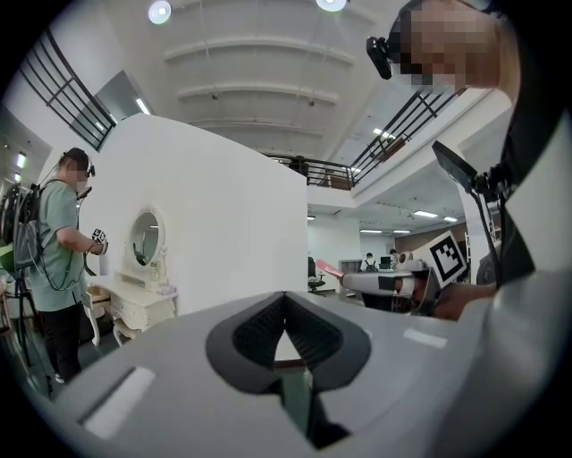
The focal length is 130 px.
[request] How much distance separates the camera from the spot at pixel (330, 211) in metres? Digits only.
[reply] 3.97
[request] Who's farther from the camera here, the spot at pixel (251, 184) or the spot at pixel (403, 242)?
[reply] spot at pixel (403, 242)
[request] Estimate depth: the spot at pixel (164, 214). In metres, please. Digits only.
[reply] 1.12
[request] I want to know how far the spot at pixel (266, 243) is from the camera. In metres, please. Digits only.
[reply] 1.24
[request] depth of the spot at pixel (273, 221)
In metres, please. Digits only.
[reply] 1.29
